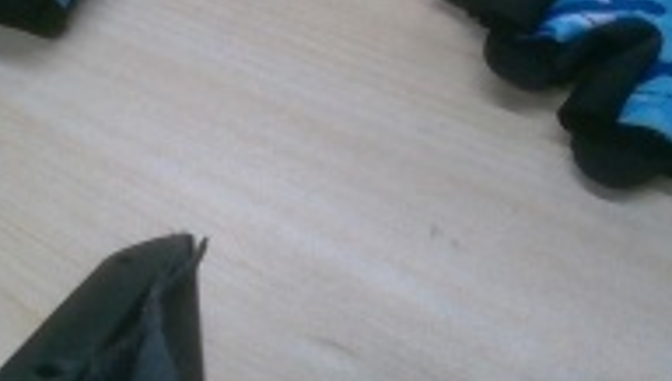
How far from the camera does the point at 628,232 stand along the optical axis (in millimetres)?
135

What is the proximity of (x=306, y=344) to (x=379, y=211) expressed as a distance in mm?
29

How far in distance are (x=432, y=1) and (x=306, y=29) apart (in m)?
0.029

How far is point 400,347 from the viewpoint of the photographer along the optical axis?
13.1 cm

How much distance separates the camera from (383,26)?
17.1cm

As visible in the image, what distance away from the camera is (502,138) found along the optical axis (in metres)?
0.150

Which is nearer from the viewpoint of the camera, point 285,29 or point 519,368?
point 519,368

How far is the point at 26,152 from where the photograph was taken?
169 millimetres

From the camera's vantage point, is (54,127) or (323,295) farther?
(54,127)

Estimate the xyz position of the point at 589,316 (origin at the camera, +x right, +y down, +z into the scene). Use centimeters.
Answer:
(4.4, 2.2, 12.8)

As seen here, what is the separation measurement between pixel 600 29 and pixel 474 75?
2.7 centimetres

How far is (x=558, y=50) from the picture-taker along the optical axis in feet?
0.473

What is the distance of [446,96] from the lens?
158 mm

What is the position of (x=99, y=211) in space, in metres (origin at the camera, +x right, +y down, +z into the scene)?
(-0.048, 0.004, 0.157)

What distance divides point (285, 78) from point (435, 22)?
1.39 inches

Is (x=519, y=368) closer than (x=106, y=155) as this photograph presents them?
Yes

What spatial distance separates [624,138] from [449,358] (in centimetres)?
5.1

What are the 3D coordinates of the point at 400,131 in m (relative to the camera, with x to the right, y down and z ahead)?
(0.013, -0.012, 0.155)

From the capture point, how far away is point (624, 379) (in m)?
0.122

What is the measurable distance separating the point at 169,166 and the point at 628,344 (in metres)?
0.096

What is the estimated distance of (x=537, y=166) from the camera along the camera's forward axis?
14.6 centimetres
